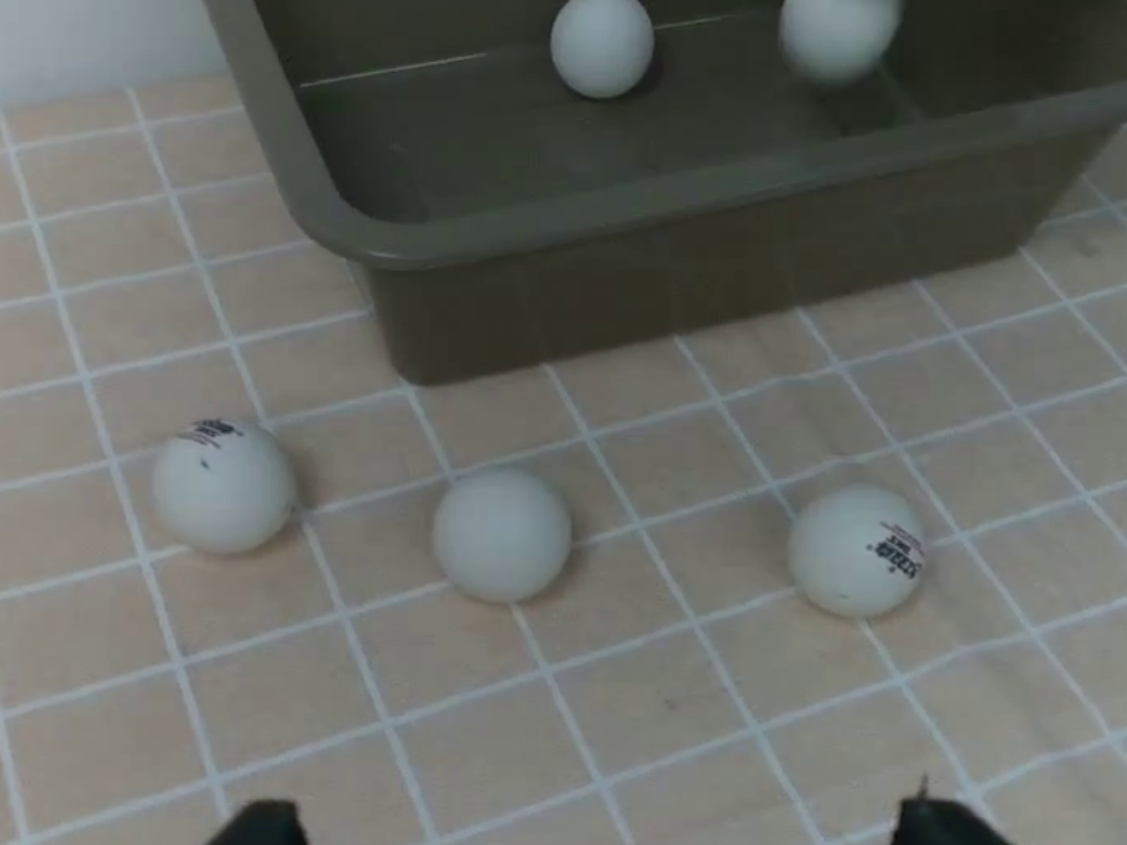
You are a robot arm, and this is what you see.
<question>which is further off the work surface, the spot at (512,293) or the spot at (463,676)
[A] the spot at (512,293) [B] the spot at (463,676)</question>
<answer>[A] the spot at (512,293)</answer>
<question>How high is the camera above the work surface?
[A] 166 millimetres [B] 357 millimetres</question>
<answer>[B] 357 millimetres</answer>
